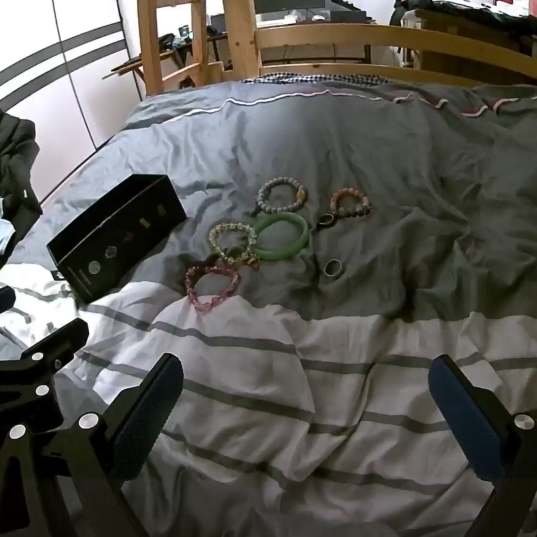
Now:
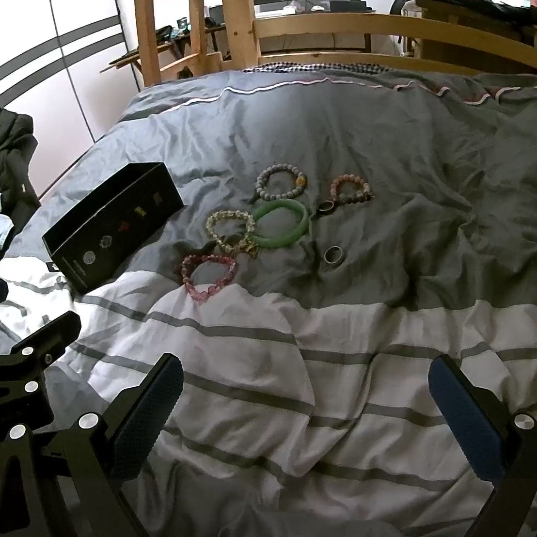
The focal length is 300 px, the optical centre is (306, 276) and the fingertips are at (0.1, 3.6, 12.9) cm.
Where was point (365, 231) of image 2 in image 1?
[364, 244]
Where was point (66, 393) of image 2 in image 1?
[73, 400]
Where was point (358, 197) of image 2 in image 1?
[357, 211]
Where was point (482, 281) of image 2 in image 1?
[477, 294]
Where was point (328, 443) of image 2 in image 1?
[328, 449]
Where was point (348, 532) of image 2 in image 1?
[347, 533]
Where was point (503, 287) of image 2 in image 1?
[497, 299]
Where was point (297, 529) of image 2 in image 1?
[298, 530]
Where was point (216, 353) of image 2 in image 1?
[220, 362]
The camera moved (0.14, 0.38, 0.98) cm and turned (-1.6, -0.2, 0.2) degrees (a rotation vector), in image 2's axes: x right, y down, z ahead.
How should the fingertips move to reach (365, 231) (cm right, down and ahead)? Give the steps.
In image 1: (364, 244)
Lens distortion: small
Corrected for the turn = (364, 244) rotated by (1.6, 0.2, -0.2) degrees = (365, 235)
Parallax in y = 235 - 231 = 4 px, too small to triangulate
Depth by eye: about 30.5 cm
Right of the camera: about 6.1 cm
Down from the camera: about -4.7 cm
From the fingertips = (right, down, depth) - fingertips = (6.1, -4.7, 30.5) - (0.1, 3.6, 12.9) = (6.0, -8.3, 17.6) cm
Would the fingertips close on that exact spot? no
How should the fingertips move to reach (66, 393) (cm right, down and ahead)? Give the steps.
In image 1: (73, 400)
Lens distortion: too large to triangulate
Depth by eye: about 15.7 cm
Right of the camera: about -18.0 cm
Down from the camera: about 8.8 cm
From the fingertips = (right, down, depth) - fingertips = (-18.0, 8.8, 15.7) - (0.1, 3.6, 12.9) = (-18.1, 5.2, 2.8) cm
Would the fingertips close on that exact spot? no
